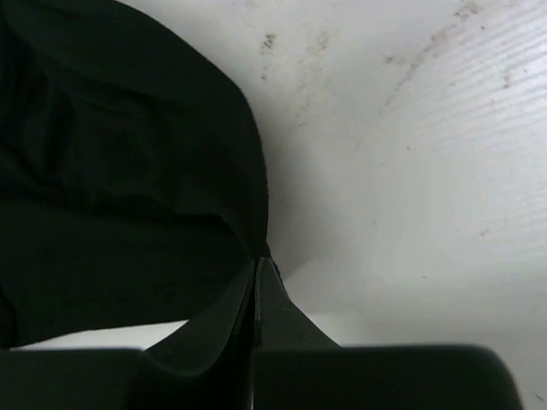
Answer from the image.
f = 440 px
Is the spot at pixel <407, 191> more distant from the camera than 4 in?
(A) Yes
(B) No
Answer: A
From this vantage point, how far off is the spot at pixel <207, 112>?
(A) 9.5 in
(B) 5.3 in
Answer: A
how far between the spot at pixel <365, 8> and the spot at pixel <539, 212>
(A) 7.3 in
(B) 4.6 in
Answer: B
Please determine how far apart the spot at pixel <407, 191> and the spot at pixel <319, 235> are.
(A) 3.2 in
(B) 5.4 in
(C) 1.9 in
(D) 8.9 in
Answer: C
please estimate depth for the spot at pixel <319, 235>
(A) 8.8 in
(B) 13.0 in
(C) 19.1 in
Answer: A
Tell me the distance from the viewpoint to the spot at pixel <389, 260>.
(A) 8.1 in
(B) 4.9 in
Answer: A
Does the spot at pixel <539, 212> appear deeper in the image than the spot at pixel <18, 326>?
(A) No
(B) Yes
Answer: A
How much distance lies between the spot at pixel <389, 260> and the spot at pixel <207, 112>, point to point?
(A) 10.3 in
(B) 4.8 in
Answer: B
